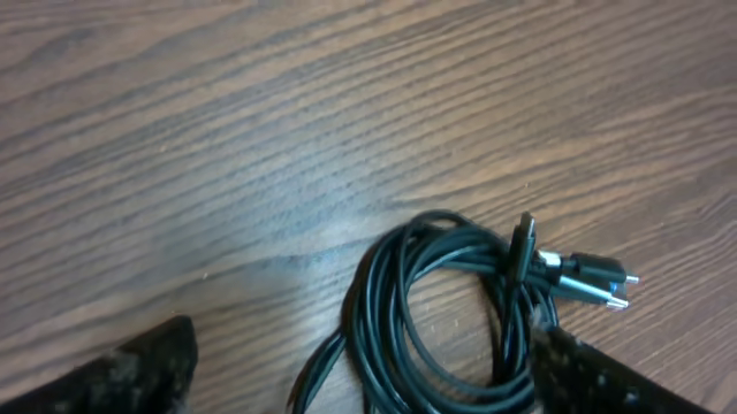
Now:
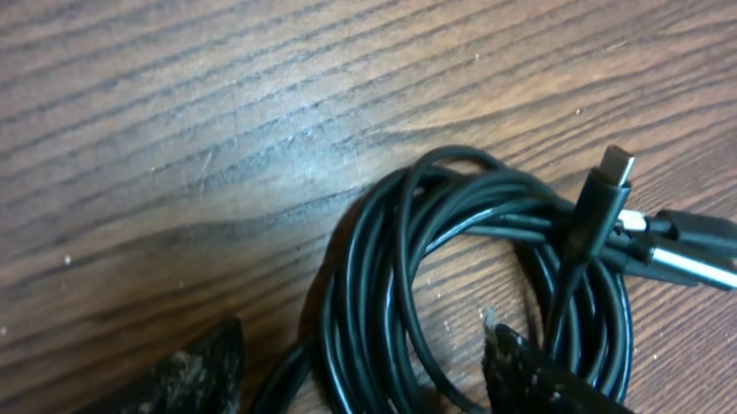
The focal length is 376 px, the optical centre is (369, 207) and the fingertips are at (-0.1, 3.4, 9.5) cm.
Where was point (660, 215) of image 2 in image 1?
[572, 256]
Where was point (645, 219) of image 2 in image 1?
[560, 258]
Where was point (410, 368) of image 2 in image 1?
[408, 354]
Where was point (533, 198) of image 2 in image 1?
[486, 244]
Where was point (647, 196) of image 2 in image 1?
[582, 244]
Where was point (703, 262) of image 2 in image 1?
[590, 285]
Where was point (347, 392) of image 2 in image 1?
[370, 365]
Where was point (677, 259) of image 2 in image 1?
[574, 283]
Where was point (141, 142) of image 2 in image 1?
[247, 207]
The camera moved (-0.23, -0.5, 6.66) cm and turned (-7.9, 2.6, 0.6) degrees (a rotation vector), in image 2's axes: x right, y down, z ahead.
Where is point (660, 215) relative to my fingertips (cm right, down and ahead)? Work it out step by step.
Same point in image 1: (572, 256)
Lens distortion: small
Without the rotation = (572, 256) rotated by (7.9, -2.6, -0.6) degrees = (549, 201)
Shift in x = 549 - 660 = -111 px
Pixels from centre = 549 - 369 = 180 px
Depth = (focal length · move right - pixels from centre · move ahead) / shift = (376 · (-0.23) - 180 · 6.66) / (-111) = (-86.48 - 1198.8) / (-111) = -1285.28 / (-111) = 11.6 cm
Right of the camera = (x - centre x) · depth / focal length = (660 - 369) · 11.6 / 376 = 9.0 cm
Down from the camera = (y - centre y) · depth / focal length = (215 - 207) · 11.6 / 376 = 0.2 cm
Offset = (right, down, depth) - fingertips = (9.0, 0.2, 11.6) - (-0.1, 3.4, 9.5) = (9.1, -3.2, 2.1) cm
If I closed now, would that point be between the fingertips? no
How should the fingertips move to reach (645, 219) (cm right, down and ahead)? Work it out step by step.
Same point in image 1: (560, 258)
Lens distortion: small
Without the rotation = (560, 258) rotated by (7.9, -2.6, -0.6) degrees = (538, 203)
Shift in x = 538 - 645 = -107 px
Pixels from centre = 538 - 369 = 169 px
Depth = (focal length · move right - pixels from centre · move ahead) / shift = (376 · (-0.23) - 169 · 6.66) / (-107) = (-86.48 - 1125.54) / (-107) = -1212.02 / (-107) = 11.3 cm
Right of the camera = (x - centre x) · depth / focal length = (645 - 369) · 11.3 / 376 = 8.3 cm
Down from the camera = (y - centre y) · depth / focal length = (219 - 207) · 11.3 / 376 = 0.4 cm
Offset = (right, down, depth) - fingertips = (8.3, 0.4, 11.3) - (-0.1, 3.4, 9.5) = (8.4, -3.0, 1.8) cm
If I closed now, would that point be between the fingertips? no
